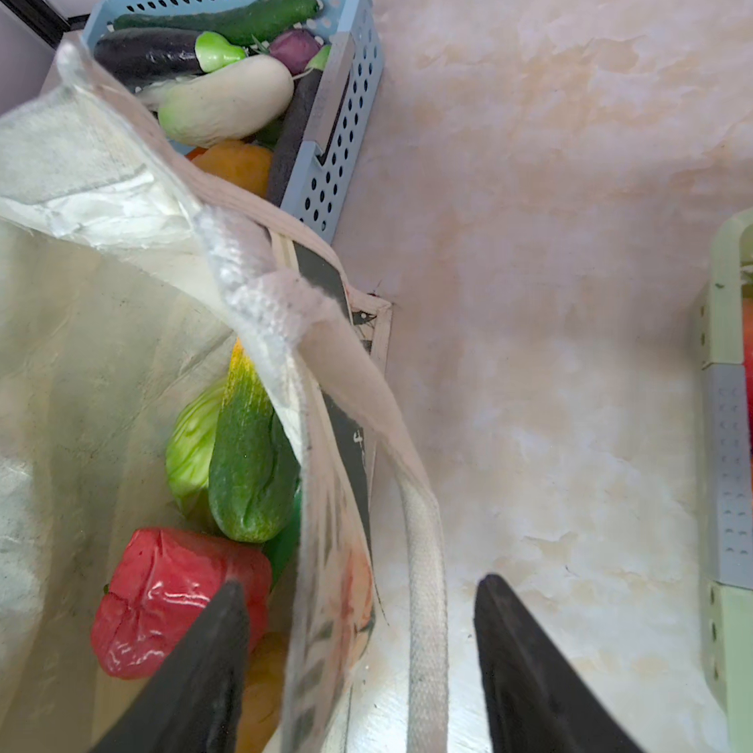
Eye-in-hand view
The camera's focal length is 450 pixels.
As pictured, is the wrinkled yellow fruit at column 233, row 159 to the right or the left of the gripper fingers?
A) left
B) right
A) left

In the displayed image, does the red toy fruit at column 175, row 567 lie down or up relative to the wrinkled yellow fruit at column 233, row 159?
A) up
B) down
B) down

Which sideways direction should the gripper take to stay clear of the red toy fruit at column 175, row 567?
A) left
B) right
B) right

